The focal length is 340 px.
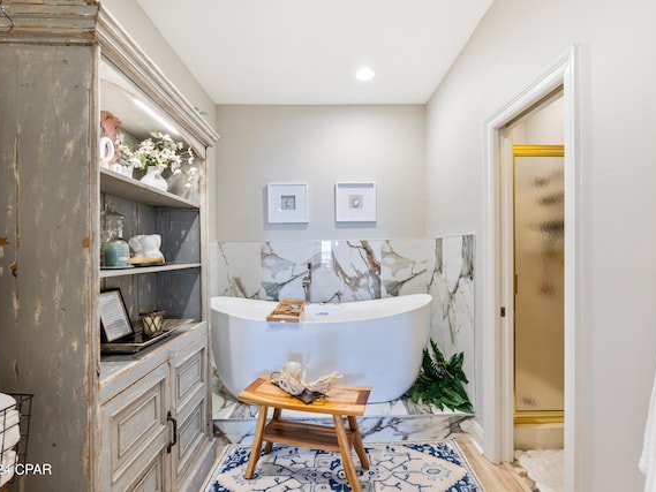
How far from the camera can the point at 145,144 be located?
1.69 metres

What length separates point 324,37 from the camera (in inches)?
87.9

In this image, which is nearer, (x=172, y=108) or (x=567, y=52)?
(x=567, y=52)

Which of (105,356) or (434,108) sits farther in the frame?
(434,108)

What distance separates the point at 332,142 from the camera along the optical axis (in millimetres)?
3289

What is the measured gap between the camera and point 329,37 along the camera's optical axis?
87.8 inches

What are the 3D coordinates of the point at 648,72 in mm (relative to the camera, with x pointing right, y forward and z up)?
(961, 982, 522)

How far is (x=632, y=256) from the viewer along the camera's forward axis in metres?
1.04

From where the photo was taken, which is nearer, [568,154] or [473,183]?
[568,154]

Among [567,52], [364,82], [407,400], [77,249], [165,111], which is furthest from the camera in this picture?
[364,82]

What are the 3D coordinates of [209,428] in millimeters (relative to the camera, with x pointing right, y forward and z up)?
(-715, 2060, -1100)

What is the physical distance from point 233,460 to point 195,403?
48cm

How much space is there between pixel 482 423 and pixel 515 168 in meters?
1.63

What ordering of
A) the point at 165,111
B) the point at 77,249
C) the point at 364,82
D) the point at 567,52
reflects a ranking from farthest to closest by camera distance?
the point at 364,82 > the point at 165,111 > the point at 567,52 > the point at 77,249

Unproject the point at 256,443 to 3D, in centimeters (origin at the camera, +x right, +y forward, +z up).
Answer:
(-39, 186, -108)

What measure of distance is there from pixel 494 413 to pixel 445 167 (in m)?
1.81

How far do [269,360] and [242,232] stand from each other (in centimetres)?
141

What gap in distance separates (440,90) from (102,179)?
2.60 m

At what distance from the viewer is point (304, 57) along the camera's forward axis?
8.09 ft

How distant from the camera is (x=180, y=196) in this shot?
6.44 feet

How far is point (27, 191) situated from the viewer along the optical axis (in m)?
1.03

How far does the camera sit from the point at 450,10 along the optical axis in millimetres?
1967

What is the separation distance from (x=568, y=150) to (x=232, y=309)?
262 cm
